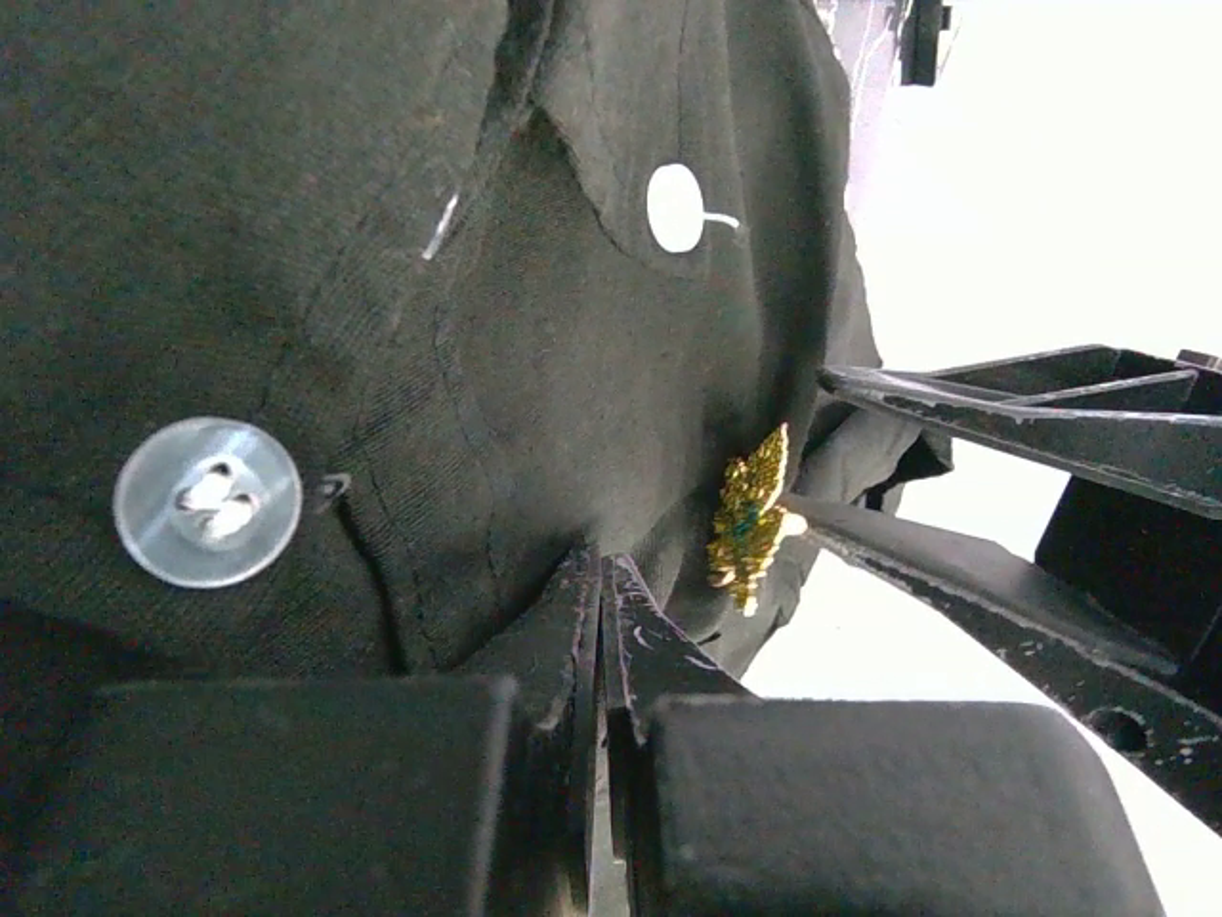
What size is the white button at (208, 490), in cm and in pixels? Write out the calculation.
Real size ≈ 1.2 cm
Endpoints: (208, 419), (208, 587)
Apparent size = 587 - 419 = 168 px
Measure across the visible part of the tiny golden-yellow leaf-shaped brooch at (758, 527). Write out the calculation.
Real size ≈ 4.7 cm
Endpoints: (737, 606), (786, 427)
Apparent size = √((786 - 737)² + (606 - 427)²) = 186 px
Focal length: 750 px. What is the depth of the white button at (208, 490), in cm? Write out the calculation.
Depth = focal length · real size / apparent size = 750 · 1.2 / 168 = 5.4 cm
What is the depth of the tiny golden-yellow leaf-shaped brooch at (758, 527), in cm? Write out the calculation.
Depth = focal length · real size / apparent size = 750 · 4.7 / 186 = 19.0 cm
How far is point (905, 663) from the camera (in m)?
0.707
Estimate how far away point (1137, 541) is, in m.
0.174
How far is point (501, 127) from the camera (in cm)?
6.2
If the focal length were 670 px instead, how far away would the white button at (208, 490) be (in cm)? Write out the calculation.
Depth = focal length · real size / apparent size = 670 · 1.2 / 168 = 4.8 cm
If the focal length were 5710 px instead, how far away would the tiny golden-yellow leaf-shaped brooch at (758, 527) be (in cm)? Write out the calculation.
Depth = focal length · real size / apparent size = 5710 · 4.7 / 186 = 144.3 cm
